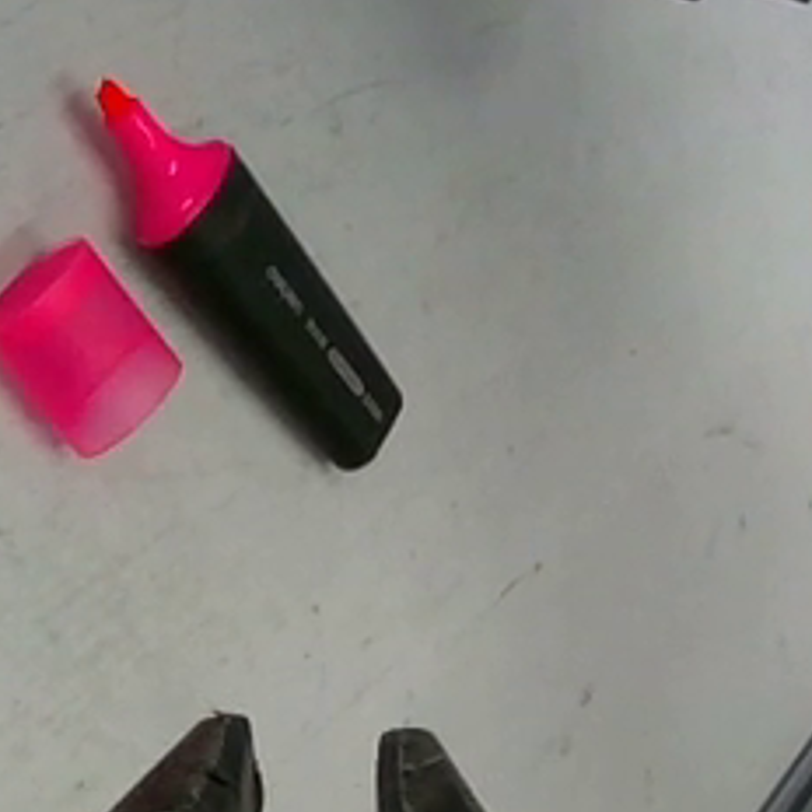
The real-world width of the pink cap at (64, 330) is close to 3.2 centimetres.
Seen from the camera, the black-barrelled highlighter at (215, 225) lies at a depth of 25.9 centimetres.
